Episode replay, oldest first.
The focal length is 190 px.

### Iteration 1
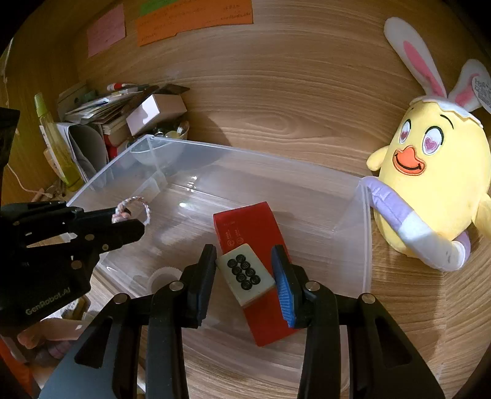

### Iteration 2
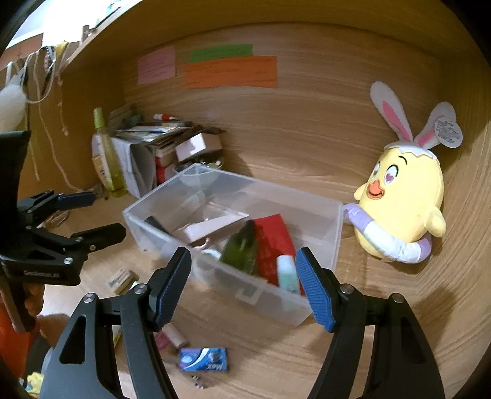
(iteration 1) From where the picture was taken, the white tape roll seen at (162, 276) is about 14 centimeters away.
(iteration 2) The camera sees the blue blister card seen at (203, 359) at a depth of 14 centimeters.
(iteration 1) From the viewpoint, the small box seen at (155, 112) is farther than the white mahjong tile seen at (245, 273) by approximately 12 centimeters.
